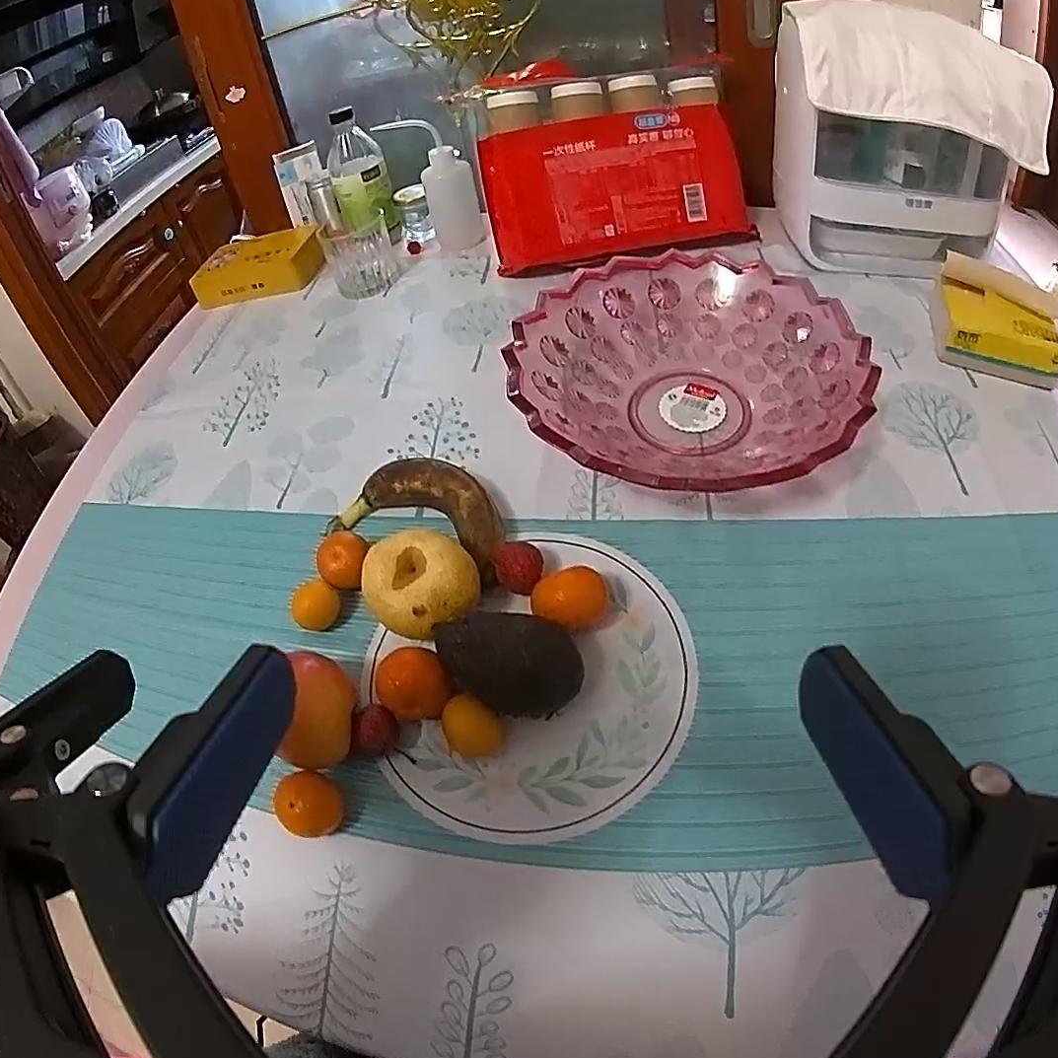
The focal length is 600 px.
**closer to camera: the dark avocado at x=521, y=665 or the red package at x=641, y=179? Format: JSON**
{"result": "dark avocado"}

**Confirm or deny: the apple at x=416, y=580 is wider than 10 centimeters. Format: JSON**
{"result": false}

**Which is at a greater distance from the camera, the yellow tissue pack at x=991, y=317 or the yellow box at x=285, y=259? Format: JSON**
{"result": "yellow box"}

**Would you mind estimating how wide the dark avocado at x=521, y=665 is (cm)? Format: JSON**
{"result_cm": 7.7}

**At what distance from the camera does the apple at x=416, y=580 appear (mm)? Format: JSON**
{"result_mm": 345}

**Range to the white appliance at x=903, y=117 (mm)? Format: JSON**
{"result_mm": 409}

